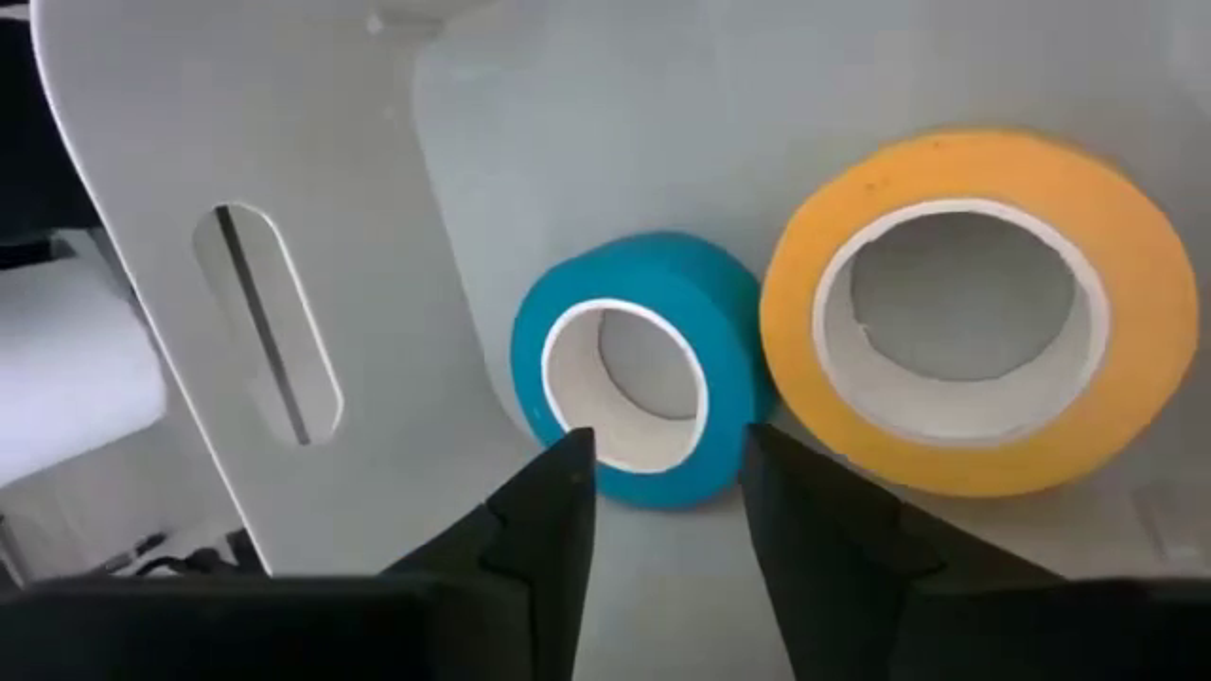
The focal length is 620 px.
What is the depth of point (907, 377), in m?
0.123
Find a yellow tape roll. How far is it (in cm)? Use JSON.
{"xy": [1003, 436], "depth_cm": 10.3}
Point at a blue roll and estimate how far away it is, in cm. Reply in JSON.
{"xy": [663, 277], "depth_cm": 12.5}
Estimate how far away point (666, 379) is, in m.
0.151
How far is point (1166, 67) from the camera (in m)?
0.095
